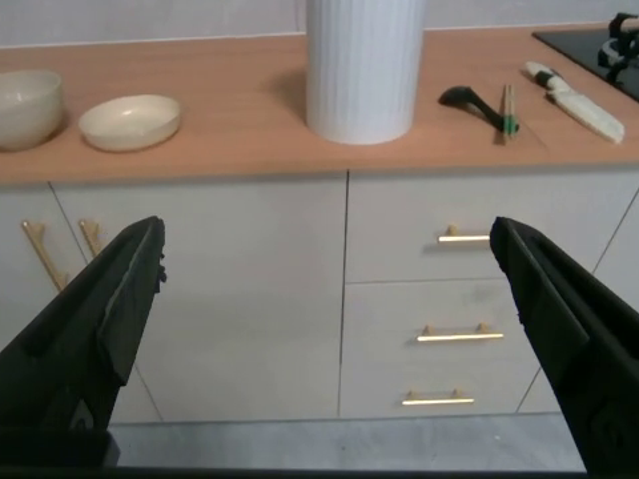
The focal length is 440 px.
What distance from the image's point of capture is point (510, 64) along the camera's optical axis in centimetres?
77.5

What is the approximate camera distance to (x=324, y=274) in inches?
25.86

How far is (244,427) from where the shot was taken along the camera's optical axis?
100.6 cm

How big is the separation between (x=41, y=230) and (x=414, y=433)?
854 mm

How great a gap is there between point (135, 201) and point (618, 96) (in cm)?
71.5

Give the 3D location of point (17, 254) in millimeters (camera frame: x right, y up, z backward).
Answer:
(-436, -22, -611)

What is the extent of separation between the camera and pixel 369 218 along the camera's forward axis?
0.594 metres

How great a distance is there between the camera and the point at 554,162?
54.0cm

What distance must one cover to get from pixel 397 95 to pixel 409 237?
20.1 centimetres

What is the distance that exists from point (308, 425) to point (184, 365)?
0.359 meters

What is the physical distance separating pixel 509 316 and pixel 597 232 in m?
0.195

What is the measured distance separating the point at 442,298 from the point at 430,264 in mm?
84

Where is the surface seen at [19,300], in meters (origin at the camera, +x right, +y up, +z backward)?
(-0.480, -0.097, -0.676)

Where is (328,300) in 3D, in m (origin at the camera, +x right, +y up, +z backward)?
(0.014, -0.096, -0.693)

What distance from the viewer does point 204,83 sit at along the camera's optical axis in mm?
730

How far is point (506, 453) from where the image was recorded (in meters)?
0.969

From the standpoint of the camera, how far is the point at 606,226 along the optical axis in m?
0.638

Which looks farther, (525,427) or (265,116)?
(525,427)

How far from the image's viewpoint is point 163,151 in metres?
0.543

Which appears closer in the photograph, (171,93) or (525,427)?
(171,93)

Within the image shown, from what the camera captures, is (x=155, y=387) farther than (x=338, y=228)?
Yes
